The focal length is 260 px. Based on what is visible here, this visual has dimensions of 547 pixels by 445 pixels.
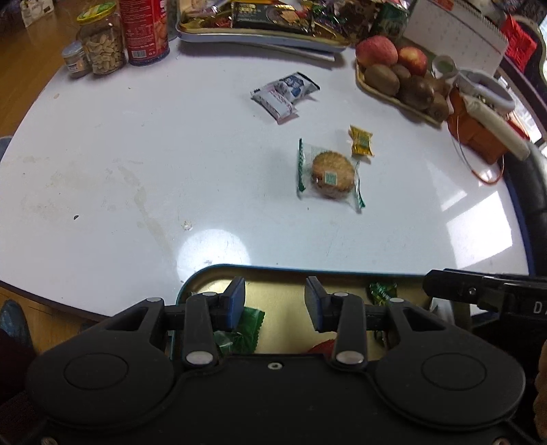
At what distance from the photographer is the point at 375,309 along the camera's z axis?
97 millimetres

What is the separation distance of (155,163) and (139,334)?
0.24 m

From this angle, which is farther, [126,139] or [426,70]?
[426,70]

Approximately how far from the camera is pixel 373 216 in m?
0.28

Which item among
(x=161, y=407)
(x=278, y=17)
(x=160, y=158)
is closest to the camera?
(x=161, y=407)

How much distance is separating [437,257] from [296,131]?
0.25 metres

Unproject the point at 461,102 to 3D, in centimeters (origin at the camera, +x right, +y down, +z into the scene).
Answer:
(36.2, -23.4, 35.8)

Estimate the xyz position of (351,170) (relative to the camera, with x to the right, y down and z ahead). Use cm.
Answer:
(8.5, -5.8, 27.4)

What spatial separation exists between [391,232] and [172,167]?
26.1cm

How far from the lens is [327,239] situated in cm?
26.2

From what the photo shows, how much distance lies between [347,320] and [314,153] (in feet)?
0.81

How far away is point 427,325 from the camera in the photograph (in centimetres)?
7.2

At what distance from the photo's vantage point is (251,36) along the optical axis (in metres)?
0.32

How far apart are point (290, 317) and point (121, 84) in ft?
1.30

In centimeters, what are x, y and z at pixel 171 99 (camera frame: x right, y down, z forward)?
(-14.3, -16.8, 29.7)

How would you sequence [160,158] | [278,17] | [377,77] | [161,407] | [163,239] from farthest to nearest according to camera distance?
1. [377,77]
2. [278,17]
3. [160,158]
4. [163,239]
5. [161,407]

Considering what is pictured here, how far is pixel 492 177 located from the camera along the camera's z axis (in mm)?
385

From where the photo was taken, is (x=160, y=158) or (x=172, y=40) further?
(x=172, y=40)

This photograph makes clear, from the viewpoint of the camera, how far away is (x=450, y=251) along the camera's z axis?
289mm

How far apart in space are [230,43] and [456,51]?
0.49 m

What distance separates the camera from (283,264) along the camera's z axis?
9.57 inches

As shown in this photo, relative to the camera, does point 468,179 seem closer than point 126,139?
No

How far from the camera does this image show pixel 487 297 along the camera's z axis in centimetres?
10.9
